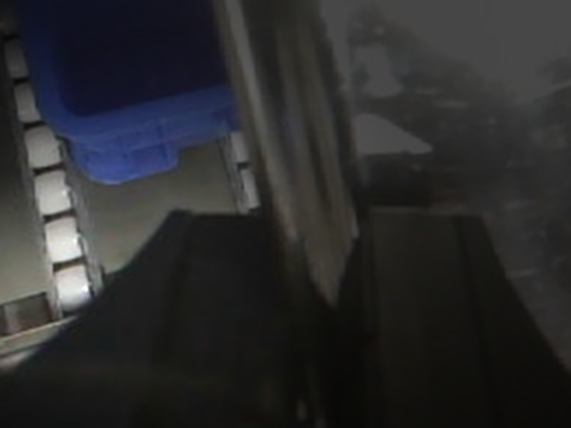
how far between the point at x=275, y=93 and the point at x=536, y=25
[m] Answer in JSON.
{"estimate_m": 0.034}

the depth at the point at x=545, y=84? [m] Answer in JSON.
{"estimate_m": 0.131}

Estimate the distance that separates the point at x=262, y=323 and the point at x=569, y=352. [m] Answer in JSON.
{"estimate_m": 0.059}

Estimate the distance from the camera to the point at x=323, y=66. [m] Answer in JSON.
{"estimate_m": 0.122}

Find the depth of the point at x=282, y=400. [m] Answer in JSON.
{"estimate_m": 0.093}

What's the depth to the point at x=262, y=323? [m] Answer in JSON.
{"estimate_m": 0.101}

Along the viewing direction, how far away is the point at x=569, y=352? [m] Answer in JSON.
{"estimate_m": 0.144}

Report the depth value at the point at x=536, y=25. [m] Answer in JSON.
{"estimate_m": 0.127}

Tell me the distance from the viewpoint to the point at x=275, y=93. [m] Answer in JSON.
{"estimate_m": 0.117}

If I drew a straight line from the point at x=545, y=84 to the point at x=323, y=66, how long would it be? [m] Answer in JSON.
{"estimate_m": 0.029}

